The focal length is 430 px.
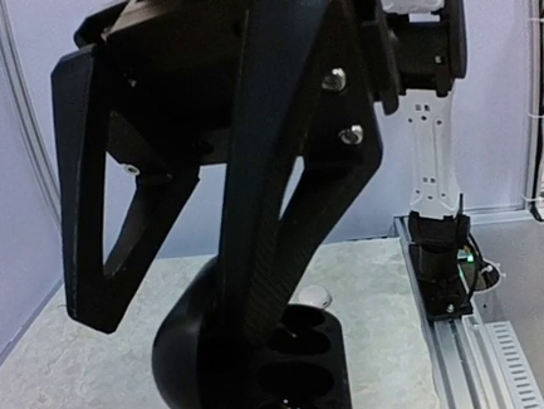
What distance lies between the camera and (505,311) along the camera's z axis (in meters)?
0.543

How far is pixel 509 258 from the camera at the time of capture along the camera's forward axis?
0.649 metres

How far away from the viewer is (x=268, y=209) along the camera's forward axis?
0.277 ft

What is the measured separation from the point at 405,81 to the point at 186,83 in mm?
355

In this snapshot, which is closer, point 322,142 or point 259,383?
point 259,383

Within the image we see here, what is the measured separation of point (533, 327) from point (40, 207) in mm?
967

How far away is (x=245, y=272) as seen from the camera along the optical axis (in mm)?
83

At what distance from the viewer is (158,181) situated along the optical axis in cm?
14.6

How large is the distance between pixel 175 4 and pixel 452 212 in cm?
50.9

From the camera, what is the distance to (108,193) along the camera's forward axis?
0.899 metres

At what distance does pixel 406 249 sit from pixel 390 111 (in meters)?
0.637

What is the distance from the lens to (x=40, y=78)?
0.792 metres

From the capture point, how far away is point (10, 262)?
2.436 ft

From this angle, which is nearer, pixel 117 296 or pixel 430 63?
pixel 117 296

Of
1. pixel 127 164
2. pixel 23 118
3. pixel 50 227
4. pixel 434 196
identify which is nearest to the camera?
pixel 127 164

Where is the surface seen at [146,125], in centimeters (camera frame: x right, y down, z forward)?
(-4.0, -2.6, 13.3)

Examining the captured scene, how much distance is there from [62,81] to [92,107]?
0.018 metres

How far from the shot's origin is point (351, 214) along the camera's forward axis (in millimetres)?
845

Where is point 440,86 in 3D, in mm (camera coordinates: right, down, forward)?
(174, -125, 412)

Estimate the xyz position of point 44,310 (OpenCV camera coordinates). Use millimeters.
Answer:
(-459, 206, 761)

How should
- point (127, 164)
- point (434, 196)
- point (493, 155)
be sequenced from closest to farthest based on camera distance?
point (127, 164) < point (434, 196) < point (493, 155)

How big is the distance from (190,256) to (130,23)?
0.827 m
